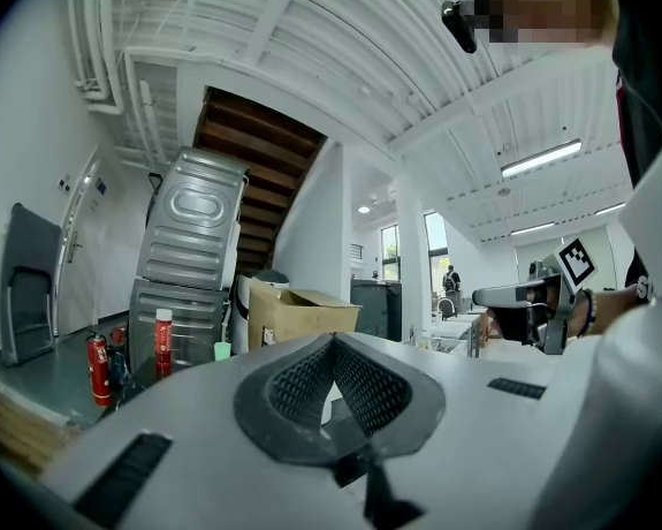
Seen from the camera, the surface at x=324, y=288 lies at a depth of 149.7 cm.
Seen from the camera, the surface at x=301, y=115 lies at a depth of 120.0 cm.
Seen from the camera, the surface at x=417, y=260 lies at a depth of 171.7 cm.
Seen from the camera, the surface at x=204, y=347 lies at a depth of 78.4 cm.
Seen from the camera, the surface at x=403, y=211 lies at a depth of 190.9 cm.
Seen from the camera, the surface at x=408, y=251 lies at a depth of 181.7 cm.
